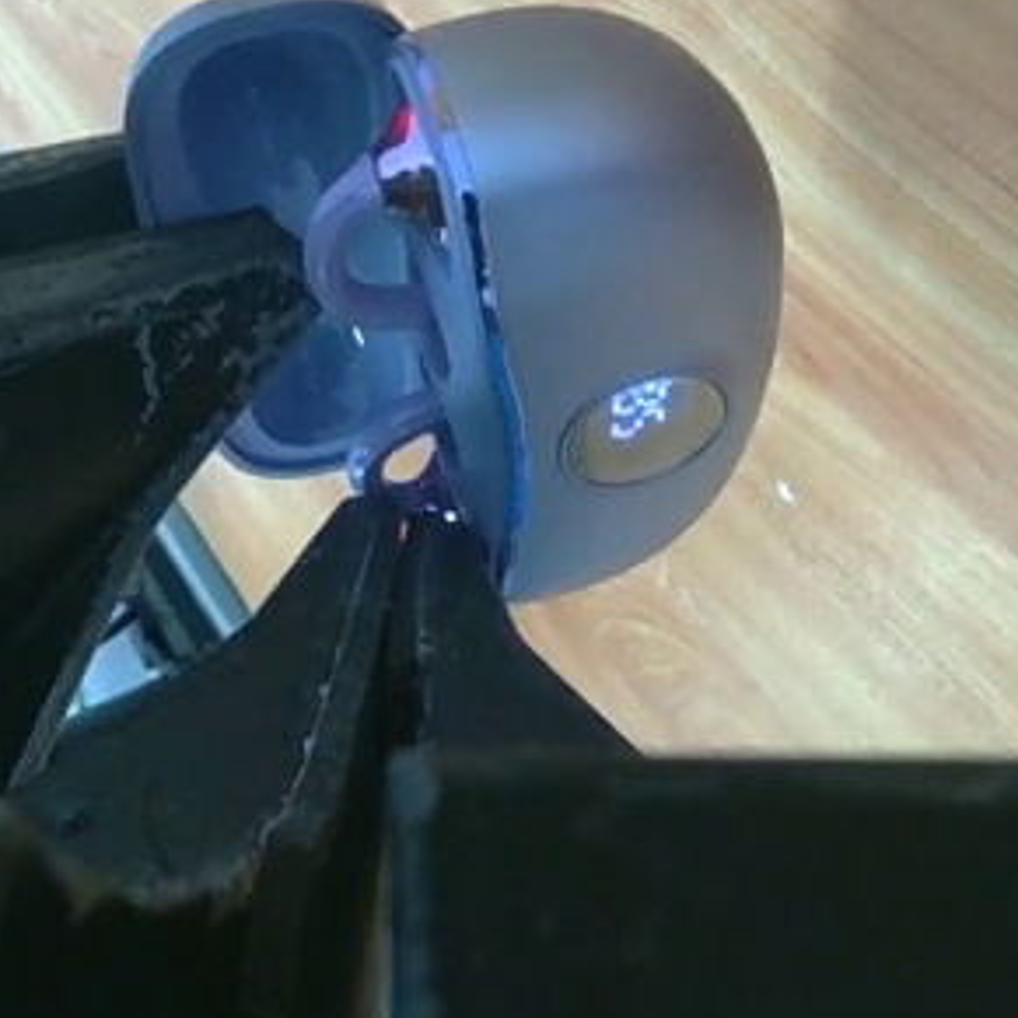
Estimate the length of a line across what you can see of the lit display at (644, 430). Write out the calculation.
Actual size: about 1.5 cm
Edges: (566, 462), (725, 398)
Apparent size = sqrt((725 - 566)^2 + (462 - 398)^2) = 171 px
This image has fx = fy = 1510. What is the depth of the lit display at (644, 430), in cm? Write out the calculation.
Depth = focal length * actual size / apparent size = 1510 * 1.5 / 171 = 13.2 cm
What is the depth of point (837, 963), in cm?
3.1
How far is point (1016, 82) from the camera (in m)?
0.152
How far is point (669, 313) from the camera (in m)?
0.121
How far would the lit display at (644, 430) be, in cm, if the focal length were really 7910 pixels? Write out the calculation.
Depth = focal length * actual size / apparent size = 7910 * 1.5 / 171 = 69.4 cm
